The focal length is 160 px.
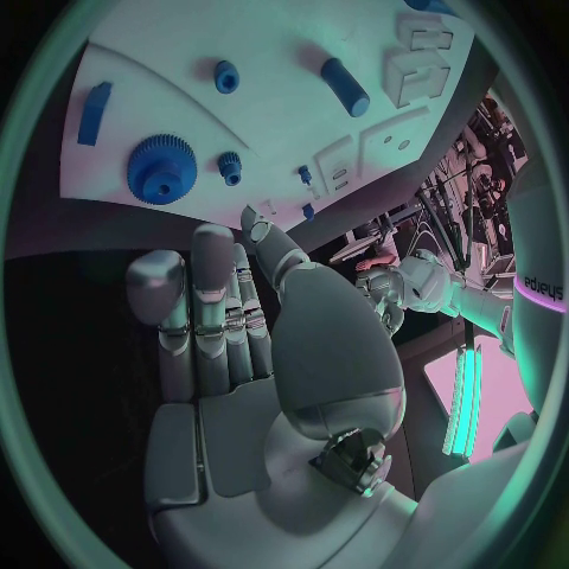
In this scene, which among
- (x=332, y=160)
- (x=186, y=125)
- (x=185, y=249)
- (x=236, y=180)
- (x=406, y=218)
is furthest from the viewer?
(x=406, y=218)

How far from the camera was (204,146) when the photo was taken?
10.8 centimetres

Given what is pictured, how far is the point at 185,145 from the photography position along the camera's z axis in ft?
0.312

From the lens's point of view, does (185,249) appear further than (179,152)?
Yes

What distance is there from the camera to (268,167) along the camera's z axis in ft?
0.548

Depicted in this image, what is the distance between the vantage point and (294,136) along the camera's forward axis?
0.436 ft

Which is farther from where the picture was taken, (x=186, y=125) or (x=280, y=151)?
(x=280, y=151)

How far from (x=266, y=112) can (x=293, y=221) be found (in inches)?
9.84

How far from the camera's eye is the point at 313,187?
242mm

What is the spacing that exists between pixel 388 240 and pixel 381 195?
4.197 feet

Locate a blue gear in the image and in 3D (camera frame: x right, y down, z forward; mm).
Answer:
(161, 170), at (-89, -68, 87)

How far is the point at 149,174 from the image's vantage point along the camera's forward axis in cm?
8.5

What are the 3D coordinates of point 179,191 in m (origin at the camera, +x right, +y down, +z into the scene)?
(-0.088, -0.065, 0.114)

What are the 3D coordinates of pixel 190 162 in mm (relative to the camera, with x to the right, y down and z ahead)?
(-74, -80, 104)

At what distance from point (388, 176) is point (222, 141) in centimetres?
35.6

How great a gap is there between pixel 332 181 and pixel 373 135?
3.59 inches

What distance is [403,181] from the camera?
1.106ft

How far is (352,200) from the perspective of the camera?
35.6 cm
